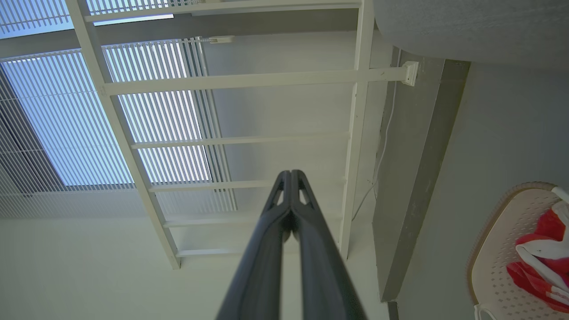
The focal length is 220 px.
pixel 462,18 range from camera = 20 cm.
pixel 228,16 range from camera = 77 cm.
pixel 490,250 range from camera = 39 cm.
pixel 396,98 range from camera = 80 cm.
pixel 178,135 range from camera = 96 cm.
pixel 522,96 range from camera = 42 cm.
